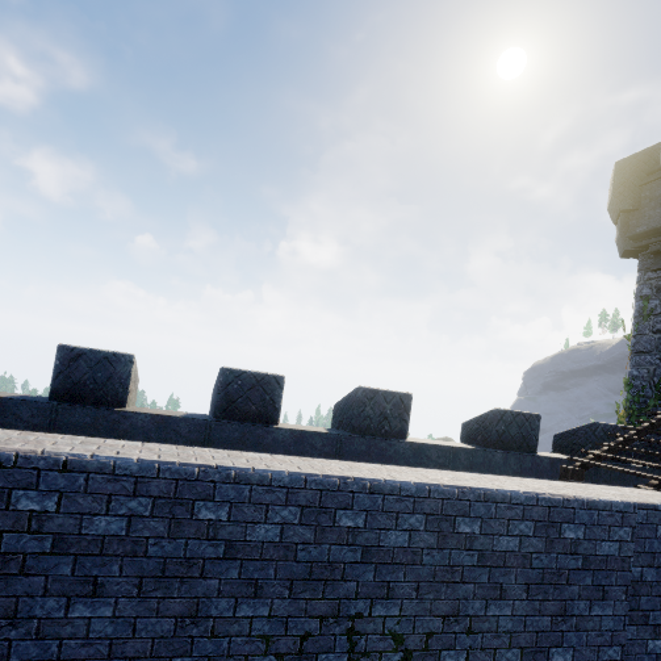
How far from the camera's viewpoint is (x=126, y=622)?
3.61 meters

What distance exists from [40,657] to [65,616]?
0.39 meters

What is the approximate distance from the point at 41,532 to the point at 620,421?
1687 cm

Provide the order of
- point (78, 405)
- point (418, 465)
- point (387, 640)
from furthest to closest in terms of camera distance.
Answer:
point (418, 465)
point (78, 405)
point (387, 640)

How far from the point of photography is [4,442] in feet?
12.0

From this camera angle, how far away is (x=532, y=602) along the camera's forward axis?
200 inches

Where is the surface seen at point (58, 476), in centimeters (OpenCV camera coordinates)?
(-249, 135, 356)

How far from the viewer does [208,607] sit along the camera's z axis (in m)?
3.86

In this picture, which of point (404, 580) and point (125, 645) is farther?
point (404, 580)

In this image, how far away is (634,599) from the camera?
5596 mm

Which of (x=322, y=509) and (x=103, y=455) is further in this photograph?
(x=322, y=509)

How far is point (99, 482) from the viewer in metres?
3.66

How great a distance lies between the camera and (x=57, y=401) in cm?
724

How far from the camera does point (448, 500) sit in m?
4.83

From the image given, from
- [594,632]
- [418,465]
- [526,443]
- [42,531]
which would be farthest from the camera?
[526,443]

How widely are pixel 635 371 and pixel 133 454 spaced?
16.2 meters

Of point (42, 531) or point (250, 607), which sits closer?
point (42, 531)

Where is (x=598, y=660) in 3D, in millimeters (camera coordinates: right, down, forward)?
(3367, 4206, 5309)

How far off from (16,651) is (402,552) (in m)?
3.82

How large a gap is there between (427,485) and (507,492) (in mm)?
1094

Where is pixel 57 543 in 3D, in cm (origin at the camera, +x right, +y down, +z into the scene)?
(-249, 195, 350)

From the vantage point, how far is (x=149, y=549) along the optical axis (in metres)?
3.74

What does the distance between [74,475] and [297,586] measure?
2488 millimetres
